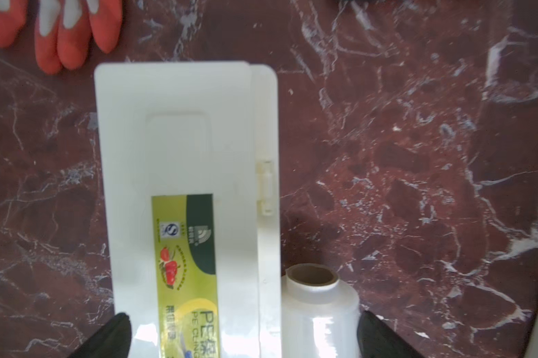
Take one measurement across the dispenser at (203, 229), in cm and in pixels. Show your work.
Physical size ≈ 8.8 cm
Edges: (108, 232), (279, 228)
Apparent size = √((279 - 108)² + (232 - 228)²) = 171 px
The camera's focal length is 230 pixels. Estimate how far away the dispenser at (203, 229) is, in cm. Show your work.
Depth = focal length · physical size / apparent size = 230 · 8.8 / 171 = 11.8 cm
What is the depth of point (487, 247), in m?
0.222
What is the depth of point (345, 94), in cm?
20.3
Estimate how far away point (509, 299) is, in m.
0.227
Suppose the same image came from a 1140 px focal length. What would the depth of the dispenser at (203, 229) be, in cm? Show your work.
Depth = focal length · physical size / apparent size = 1140 · 8.8 / 171 = 58.7 cm
